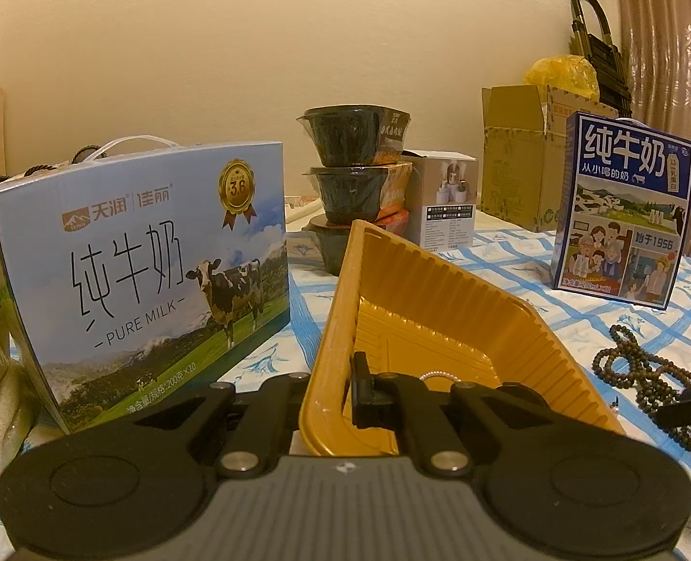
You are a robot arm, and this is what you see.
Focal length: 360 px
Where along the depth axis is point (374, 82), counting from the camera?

about 1106 millimeters

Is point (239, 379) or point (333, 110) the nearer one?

point (239, 379)

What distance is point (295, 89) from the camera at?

about 1043 millimeters

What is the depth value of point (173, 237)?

about 237 millimeters

